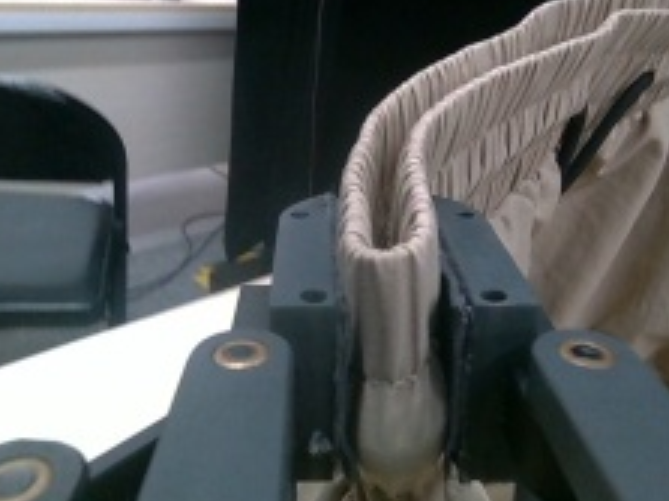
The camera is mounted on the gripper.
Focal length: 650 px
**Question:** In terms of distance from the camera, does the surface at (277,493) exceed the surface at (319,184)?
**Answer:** no

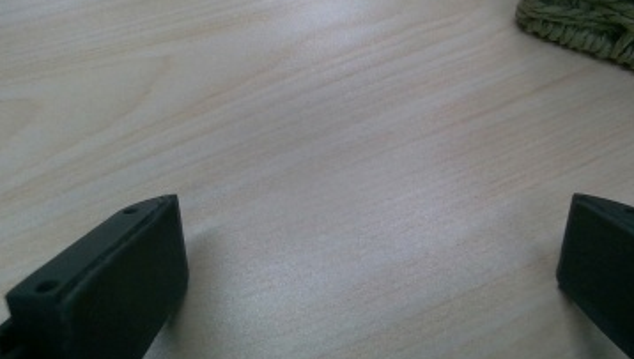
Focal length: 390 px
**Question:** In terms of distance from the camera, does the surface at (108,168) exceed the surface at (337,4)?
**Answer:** no

